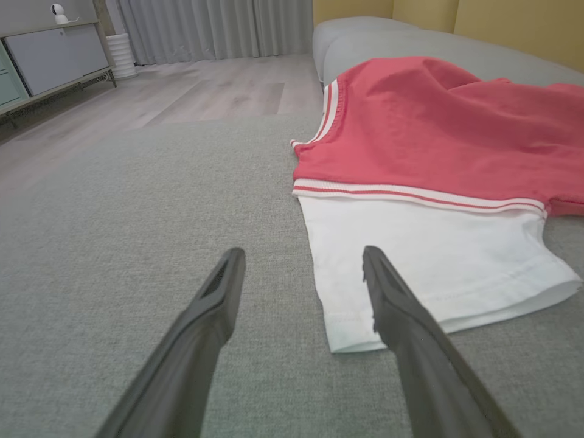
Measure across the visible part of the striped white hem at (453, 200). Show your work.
Physical span ≈ 16.3 cm
Edges: (293, 185), (545, 209)
Span in pixels = √((545 − 293)² + (209 − 185)²) = 253 px
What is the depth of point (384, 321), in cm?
8.2
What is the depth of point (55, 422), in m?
0.128
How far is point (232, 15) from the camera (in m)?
3.078
